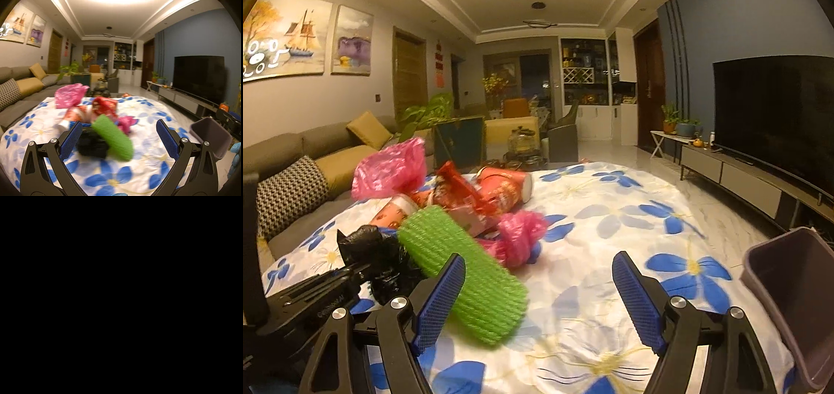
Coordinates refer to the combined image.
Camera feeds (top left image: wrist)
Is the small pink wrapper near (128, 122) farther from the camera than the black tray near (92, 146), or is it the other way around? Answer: the small pink wrapper
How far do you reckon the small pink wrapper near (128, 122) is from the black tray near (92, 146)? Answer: 13.3 centimeters
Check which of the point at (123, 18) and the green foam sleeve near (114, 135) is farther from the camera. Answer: the point at (123, 18)
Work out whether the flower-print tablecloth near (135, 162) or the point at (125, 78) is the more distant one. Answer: the point at (125, 78)
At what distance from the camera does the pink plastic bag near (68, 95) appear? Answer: 26.7 centimeters
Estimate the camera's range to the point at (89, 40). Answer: 424.3 centimeters
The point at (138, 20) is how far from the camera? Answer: 238.1 centimeters
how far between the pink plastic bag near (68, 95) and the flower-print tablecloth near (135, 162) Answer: 27.7 centimeters
